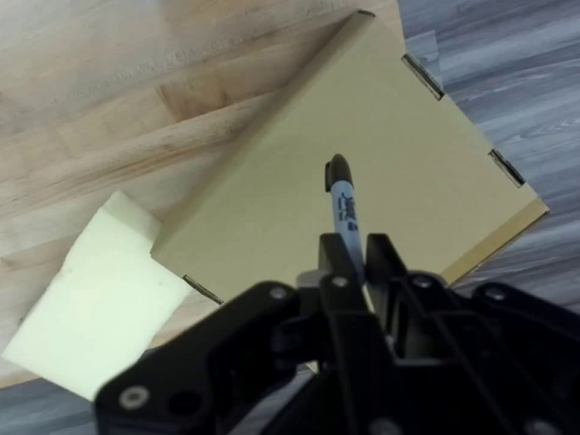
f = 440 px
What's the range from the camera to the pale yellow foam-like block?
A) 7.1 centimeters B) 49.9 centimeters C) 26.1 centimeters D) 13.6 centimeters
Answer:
B)
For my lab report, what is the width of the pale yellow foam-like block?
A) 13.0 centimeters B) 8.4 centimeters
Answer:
A)
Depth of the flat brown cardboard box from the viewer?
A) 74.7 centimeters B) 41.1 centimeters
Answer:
B)
